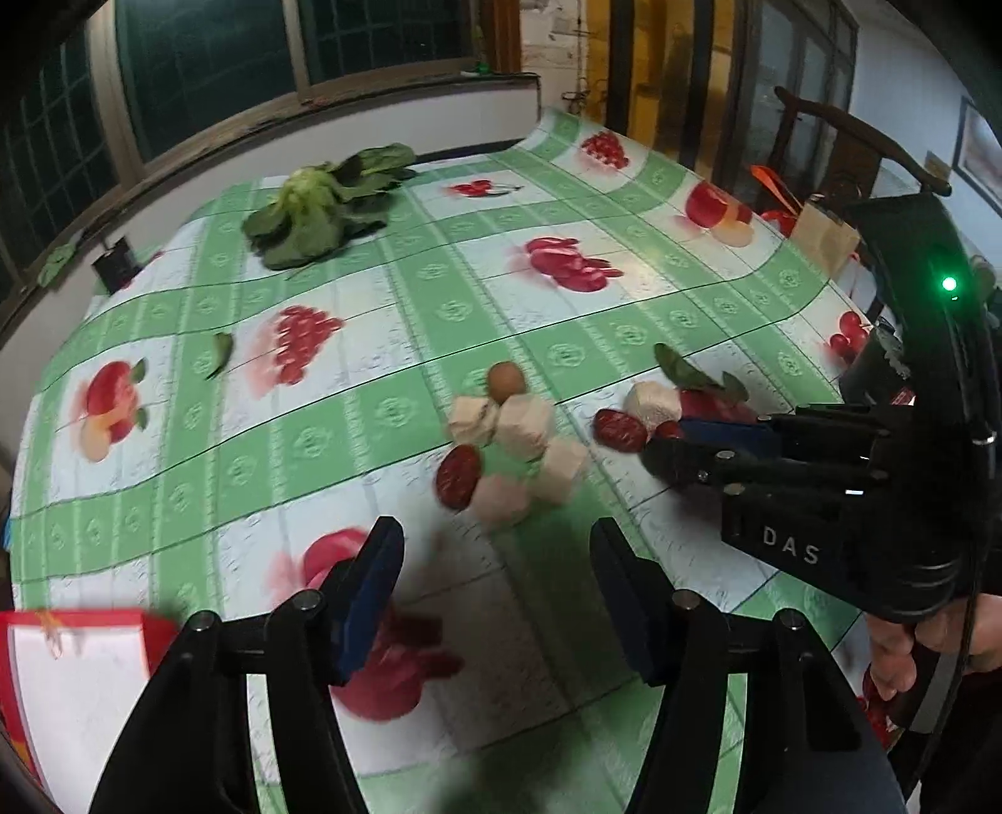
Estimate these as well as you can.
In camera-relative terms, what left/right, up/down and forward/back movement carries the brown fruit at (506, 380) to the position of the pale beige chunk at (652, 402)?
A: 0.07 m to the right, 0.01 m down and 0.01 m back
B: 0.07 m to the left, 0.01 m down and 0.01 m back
A
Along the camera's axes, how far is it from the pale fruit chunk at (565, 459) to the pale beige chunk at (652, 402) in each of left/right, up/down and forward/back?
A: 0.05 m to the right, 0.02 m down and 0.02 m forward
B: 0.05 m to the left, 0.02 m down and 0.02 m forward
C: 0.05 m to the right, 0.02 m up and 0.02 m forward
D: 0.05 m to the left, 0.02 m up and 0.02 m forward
C
